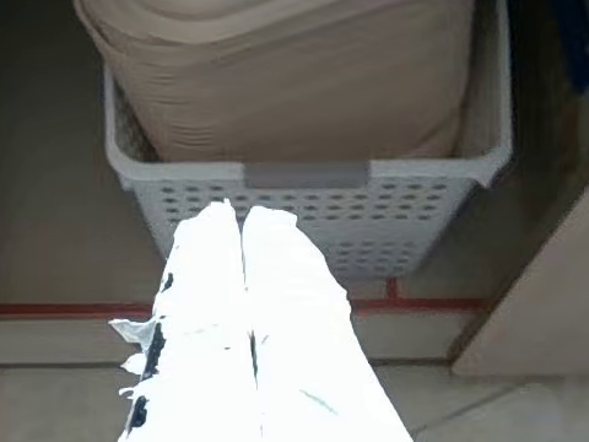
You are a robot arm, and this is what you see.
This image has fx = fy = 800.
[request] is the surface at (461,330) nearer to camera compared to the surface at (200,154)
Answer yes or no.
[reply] no
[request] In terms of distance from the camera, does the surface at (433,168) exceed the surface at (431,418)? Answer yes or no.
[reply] no
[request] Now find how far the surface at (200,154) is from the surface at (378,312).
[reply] 21 cm
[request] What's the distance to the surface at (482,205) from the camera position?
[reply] 70 cm
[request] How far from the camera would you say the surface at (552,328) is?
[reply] 60 cm
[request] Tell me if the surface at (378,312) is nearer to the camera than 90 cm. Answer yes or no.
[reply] yes
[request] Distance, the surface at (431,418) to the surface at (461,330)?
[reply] 13 cm
